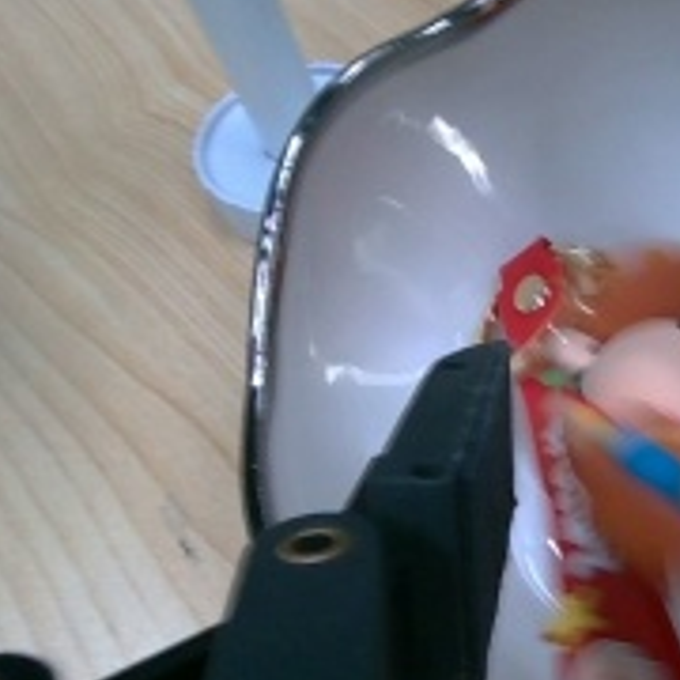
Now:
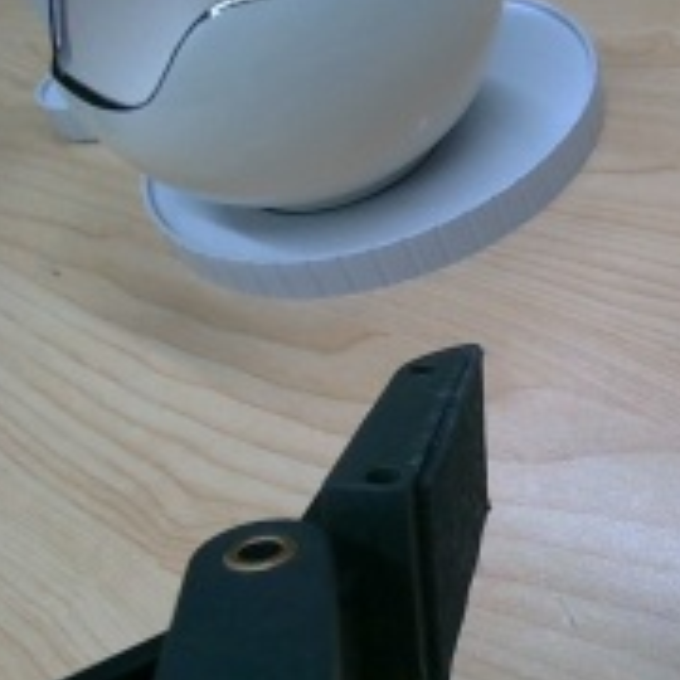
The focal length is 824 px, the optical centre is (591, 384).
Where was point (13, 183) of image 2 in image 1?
[142, 294]
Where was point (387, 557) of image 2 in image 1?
on the gripper
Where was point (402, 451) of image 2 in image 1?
on the gripper
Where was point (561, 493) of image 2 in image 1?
out of view
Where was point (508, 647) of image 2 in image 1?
out of view
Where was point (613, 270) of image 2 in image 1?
out of view
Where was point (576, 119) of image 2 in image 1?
out of view
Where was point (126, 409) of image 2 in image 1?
out of view
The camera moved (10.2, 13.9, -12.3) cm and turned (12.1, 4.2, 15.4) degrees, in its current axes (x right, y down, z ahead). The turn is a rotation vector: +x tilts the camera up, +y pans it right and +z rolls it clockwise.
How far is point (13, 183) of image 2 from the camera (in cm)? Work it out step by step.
Same point in image 1: (142, 294)
Lens distortion: too large to triangulate
Depth by eye ≈ 33.5 cm
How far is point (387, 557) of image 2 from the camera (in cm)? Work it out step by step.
Same point in image 1: it moves with the camera, so can't triangulate
Depth by eye ≈ 7.5 cm
